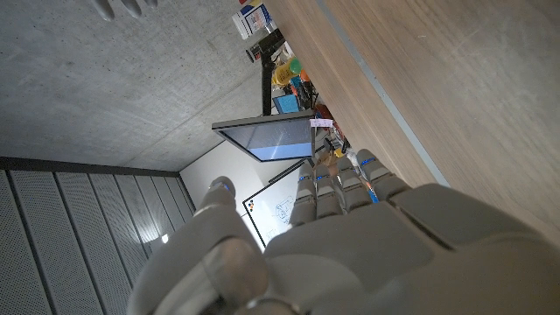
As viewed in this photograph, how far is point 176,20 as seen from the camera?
3.348 ft

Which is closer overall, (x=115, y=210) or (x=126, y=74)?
(x=126, y=74)

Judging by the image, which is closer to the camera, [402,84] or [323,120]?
[402,84]

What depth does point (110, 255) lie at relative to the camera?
1377mm

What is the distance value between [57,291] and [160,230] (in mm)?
852

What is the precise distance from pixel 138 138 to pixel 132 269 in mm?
958

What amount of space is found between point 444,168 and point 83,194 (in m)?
2.052

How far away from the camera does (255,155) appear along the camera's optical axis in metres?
1.119

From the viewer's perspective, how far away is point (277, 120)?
666mm

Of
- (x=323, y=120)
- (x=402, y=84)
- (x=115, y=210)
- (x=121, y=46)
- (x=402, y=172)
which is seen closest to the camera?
(x=402, y=84)

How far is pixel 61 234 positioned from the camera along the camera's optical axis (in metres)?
1.196

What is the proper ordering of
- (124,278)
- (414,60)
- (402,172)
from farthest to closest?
(124,278) → (402,172) → (414,60)

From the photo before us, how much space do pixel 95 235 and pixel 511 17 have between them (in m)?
1.971

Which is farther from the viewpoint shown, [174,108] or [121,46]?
[174,108]

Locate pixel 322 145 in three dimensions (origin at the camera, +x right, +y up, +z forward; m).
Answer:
(0.445, 0.212, 2.080)

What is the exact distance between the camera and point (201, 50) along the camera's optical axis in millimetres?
1252

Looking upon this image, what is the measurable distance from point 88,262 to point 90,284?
13.3 centimetres

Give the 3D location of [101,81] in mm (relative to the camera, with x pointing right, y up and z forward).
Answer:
(-1000, 436, 1078)

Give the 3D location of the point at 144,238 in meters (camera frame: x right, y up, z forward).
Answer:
(-1.191, -0.573, 1.697)

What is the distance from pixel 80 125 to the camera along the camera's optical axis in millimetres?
1241

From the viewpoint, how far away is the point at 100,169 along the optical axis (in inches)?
65.41

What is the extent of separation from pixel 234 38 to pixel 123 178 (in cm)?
155.5

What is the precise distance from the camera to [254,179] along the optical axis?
247.0 cm
